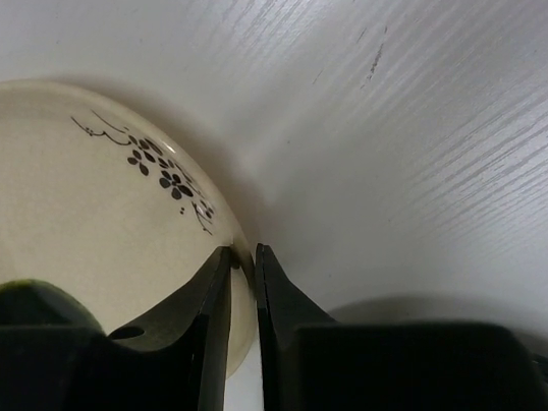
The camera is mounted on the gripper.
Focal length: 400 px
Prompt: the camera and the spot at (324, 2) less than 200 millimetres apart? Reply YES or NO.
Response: YES

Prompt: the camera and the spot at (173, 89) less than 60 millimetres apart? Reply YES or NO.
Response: NO

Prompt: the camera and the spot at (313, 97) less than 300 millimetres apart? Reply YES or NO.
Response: YES

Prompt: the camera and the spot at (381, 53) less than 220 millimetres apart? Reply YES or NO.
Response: YES

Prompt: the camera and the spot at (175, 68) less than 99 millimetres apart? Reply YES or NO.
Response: NO

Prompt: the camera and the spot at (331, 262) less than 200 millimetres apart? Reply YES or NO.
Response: YES

